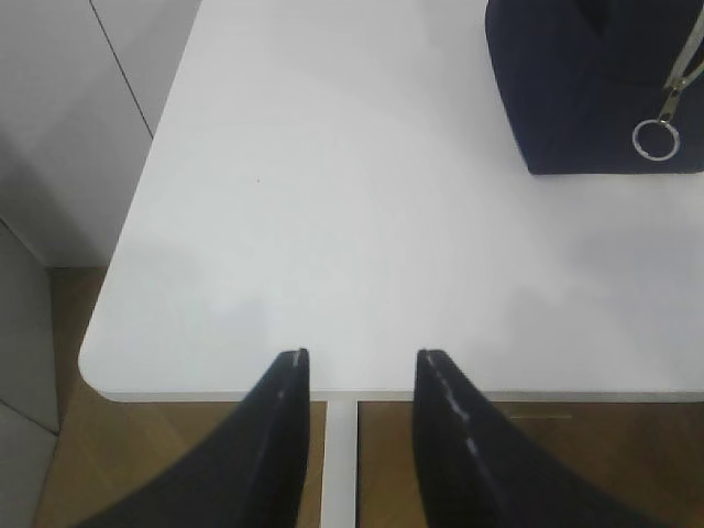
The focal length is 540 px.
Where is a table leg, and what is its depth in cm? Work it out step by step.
Position in the image: (338, 462)
Edge pixels: (324, 463), (356, 464)
Span in pixels = √((356 - 324)² + (464 - 463)²) = 32 px
True span ≈ 5.8 cm
Distance from the camera = focal length · true span / span in pixels = 540 · 5.8 / 32 = 97.9 cm
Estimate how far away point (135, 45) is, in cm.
80.0
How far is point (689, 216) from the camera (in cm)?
38.4
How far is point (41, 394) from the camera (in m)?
1.157
